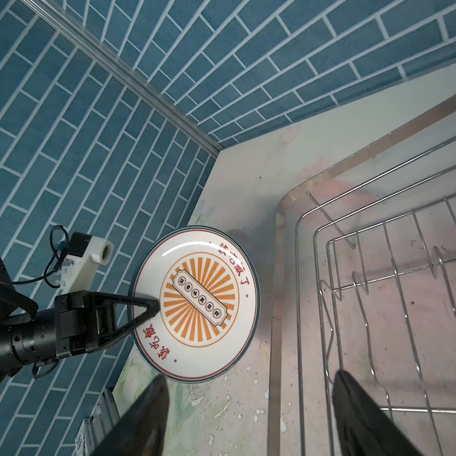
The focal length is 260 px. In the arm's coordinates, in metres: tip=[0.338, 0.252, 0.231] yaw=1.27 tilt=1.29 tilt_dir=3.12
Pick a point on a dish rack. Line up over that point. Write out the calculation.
Dish rack: at (429, 317)
Spot straight below the gripper: (427, 432)
Error right in the image ≈ 0.037 m
Error up in the image ≈ 0.082 m
Image right, in the arm's axes = (cos(yaw), sin(yaw)) = (cos(1.27), sin(1.27)) = (0.296, 0.955)
Image up, in the arm's axes = (-sin(yaw), cos(yaw)) = (-0.955, 0.296)
Move = error right × image right + error up × image up = 0.037 × (0.296, 0.955) + 0.082 × (-0.955, 0.296) = (-0.067, 0.060) m
New position = tip + move = (0.338, 0.252) + (-0.067, 0.060) = (0.271, 0.312) m
Distance to move = √((-0.067)² + 0.060²) = 0.090 m
Lined up before moving (within 0.02 m)? 0.090 ≥ 0.02, so no
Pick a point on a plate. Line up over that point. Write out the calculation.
Plate: at (194, 273)
Spot straight below the gripper: (427, 432)
Error right in the image ≈ -0.167 m
Error up in the image ≈ 0.161 m
Image right, in the arm's axes = (cos(yaw), sin(yaw)) = (cos(1.27), sin(1.27)) = (0.296, 0.955)
Image up, in the arm's axes = (-sin(yaw), cos(yaw)) = (-0.955, 0.296)
Move = error right × image right + error up × image up = -0.167 × (0.296, 0.955) + 0.161 × (-0.955, 0.296) = (-0.203, -0.112) m
New position = tip + move = (0.338, 0.252) + (-0.203, -0.112) = (0.135, 0.140) m
Distance to move = √((-0.203)² + (-0.112)²) = 0.232 m
Lined up before moving (within 0.02 m)? 0.232 ≥ 0.02, so no
